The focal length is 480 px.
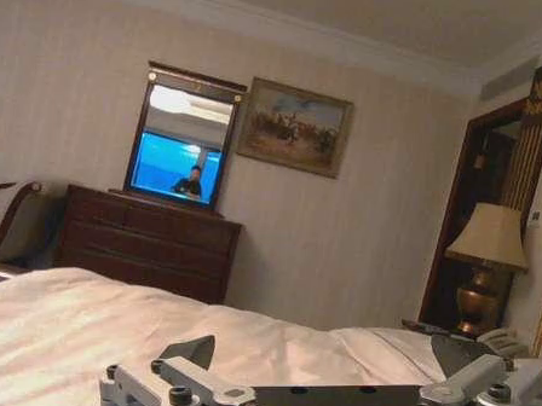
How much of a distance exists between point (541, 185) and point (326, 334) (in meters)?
1.682

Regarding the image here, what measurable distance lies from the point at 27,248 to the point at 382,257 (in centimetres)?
256.4

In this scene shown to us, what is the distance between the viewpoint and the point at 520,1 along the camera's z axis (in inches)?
106.81

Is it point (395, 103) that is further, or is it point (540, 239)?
point (395, 103)

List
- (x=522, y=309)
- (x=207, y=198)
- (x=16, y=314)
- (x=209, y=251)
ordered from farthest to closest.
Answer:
(x=207, y=198), (x=209, y=251), (x=522, y=309), (x=16, y=314)

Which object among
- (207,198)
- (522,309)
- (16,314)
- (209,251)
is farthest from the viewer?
(207,198)

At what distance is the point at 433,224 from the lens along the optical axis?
3803 mm

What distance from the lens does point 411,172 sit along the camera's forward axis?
380.3 cm

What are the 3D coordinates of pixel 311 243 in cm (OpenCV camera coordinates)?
(32.4, 32.0, 374.6)

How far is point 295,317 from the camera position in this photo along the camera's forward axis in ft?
12.176

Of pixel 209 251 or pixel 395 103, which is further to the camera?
pixel 395 103

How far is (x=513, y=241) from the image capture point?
240.2cm

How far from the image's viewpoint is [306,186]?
3.755 metres

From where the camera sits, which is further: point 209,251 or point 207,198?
point 207,198

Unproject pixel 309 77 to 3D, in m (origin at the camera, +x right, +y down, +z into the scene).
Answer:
(0.302, -0.971, 3.774)

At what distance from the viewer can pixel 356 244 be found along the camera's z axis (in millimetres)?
3763

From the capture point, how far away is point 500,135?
3.462 m

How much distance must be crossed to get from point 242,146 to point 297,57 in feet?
2.673

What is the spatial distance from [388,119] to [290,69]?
0.863 m

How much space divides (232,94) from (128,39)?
34.26 inches

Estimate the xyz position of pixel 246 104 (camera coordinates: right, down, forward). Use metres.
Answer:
(-0.184, -0.753, 3.738)

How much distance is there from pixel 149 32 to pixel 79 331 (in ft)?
10.131

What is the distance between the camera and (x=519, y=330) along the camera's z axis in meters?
2.396
